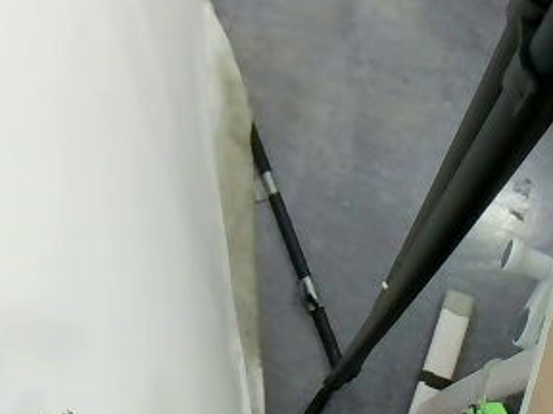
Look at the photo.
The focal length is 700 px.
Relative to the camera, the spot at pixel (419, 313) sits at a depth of 135.7 centimeters.
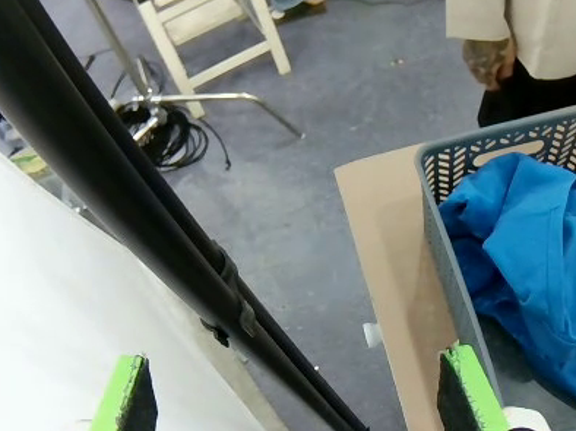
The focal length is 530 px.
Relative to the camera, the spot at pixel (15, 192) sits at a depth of 103.7 centimeters.
